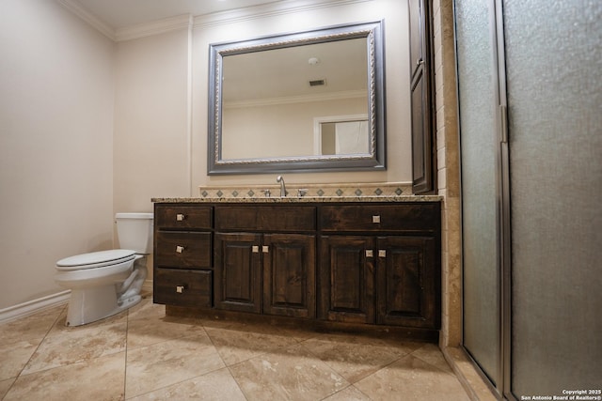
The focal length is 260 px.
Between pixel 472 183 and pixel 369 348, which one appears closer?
pixel 472 183

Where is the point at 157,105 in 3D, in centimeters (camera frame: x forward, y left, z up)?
(230, 129, 86)

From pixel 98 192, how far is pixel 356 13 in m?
2.62

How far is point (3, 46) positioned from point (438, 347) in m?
3.22

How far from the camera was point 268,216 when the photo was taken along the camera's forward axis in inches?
58.7

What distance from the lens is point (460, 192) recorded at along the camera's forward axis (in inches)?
47.3

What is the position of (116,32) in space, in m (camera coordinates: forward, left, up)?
(2.41, 1.74, 1.59)

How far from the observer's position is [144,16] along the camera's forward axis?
7.33 feet

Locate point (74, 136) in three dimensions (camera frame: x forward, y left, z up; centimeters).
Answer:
(210, 186, 53)

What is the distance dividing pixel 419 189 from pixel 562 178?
960mm

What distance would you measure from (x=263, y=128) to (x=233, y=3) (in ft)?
3.47

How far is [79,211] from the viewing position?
212cm

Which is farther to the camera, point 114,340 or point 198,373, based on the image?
point 114,340

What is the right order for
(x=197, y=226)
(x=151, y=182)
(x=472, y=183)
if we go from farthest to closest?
(x=151, y=182) > (x=197, y=226) > (x=472, y=183)

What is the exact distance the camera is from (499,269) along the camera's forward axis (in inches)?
34.3

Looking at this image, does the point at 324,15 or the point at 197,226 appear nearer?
the point at 197,226

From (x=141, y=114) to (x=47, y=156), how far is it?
0.77m

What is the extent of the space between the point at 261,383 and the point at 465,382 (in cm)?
81

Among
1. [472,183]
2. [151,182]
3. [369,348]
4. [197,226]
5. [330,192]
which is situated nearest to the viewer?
[472,183]

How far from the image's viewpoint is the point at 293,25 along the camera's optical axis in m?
2.04

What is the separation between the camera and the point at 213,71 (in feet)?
7.16

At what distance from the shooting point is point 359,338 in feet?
4.66

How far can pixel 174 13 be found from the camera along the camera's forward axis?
2205 millimetres
